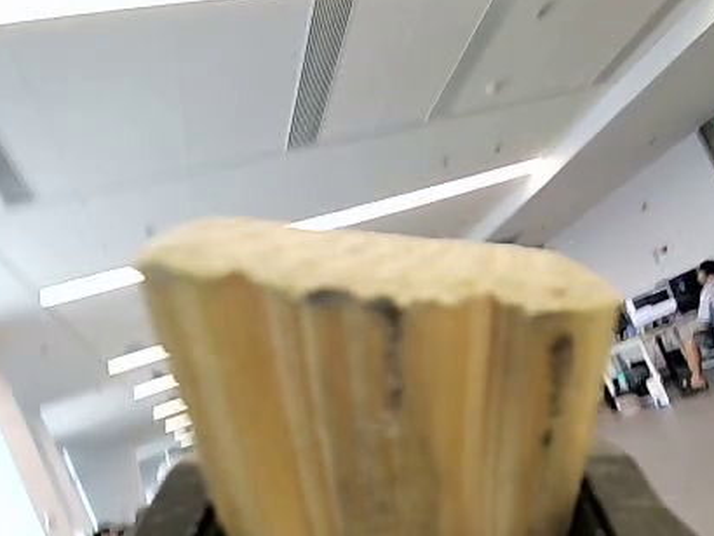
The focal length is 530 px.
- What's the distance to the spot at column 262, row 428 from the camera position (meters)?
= 0.057
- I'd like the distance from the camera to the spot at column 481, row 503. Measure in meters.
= 0.056
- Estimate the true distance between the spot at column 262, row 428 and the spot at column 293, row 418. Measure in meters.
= 0.004
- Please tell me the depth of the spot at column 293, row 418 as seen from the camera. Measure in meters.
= 0.056
